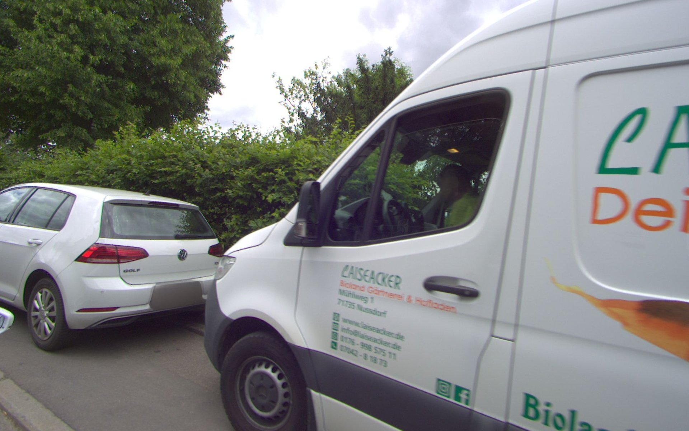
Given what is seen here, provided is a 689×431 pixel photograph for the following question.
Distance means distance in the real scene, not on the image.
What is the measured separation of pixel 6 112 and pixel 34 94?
235 centimetres

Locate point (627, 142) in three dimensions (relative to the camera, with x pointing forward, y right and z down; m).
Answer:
(1.20, 0.95, -0.27)

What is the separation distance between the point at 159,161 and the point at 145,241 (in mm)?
2614

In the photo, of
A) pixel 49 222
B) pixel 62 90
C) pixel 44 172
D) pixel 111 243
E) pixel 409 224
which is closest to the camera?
pixel 409 224

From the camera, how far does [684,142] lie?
1121 millimetres

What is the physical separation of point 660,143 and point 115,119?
43.5 feet

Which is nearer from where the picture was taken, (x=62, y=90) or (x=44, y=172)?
(x=44, y=172)

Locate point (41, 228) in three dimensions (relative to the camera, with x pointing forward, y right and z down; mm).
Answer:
(3497, -3010, 36)

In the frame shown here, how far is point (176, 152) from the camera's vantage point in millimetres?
5338

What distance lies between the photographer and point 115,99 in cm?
1231

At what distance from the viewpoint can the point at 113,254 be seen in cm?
309

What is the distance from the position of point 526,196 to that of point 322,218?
3.29 feet

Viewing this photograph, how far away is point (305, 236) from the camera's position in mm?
1774

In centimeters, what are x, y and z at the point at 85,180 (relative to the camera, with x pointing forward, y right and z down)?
(653, -480, -80)

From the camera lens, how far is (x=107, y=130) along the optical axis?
12151 millimetres

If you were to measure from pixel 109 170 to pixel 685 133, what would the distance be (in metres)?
6.94

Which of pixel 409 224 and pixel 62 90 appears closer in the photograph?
pixel 409 224

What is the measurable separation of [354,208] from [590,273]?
1.21m

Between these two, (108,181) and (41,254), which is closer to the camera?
(41,254)

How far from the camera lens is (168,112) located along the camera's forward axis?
47.7ft

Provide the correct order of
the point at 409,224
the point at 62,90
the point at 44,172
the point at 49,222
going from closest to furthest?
1. the point at 409,224
2. the point at 49,222
3. the point at 44,172
4. the point at 62,90

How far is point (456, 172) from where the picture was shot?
2033mm

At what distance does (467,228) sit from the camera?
1.60m
